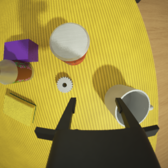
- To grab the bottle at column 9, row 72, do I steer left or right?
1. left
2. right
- 1. left
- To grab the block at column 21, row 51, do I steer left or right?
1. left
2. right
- 1. left
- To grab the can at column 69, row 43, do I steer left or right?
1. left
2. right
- 1. left
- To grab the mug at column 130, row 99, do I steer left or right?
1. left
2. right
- 2. right
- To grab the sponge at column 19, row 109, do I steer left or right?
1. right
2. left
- 2. left
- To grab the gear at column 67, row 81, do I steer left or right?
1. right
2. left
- 2. left
